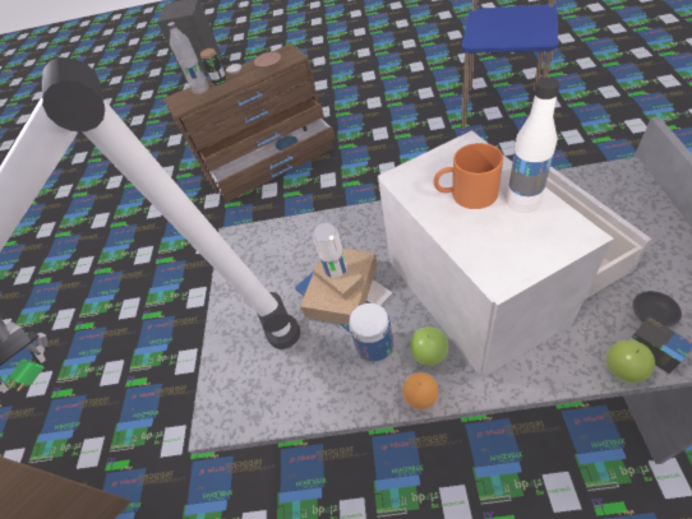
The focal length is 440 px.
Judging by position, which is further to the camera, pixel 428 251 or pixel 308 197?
pixel 308 197

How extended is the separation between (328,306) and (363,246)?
0.240 m

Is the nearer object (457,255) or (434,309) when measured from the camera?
(457,255)

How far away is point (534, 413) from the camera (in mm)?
1487

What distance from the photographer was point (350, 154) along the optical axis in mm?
2535

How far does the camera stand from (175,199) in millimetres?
656

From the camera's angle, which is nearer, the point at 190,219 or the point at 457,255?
the point at 190,219

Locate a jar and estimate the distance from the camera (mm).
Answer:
[372, 333], 858 mm

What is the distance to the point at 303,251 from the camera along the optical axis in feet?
3.917

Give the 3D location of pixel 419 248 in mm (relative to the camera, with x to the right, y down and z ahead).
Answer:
(146, -23, 874)

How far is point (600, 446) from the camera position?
1388 mm

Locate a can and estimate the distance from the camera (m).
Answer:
(330, 250), 0.926 m

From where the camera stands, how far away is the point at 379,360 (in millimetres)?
932

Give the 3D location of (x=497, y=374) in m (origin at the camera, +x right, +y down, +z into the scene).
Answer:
(0.312, 0.237, 0.893)

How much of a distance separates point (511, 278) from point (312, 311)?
0.470 m

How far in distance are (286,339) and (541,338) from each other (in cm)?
54.9

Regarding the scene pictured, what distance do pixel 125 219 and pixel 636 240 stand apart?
8.013 feet

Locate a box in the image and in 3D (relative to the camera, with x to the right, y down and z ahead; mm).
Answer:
(341, 282), at (-10, 52, 994)

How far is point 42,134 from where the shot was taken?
1.733 feet

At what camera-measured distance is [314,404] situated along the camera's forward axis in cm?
91.9
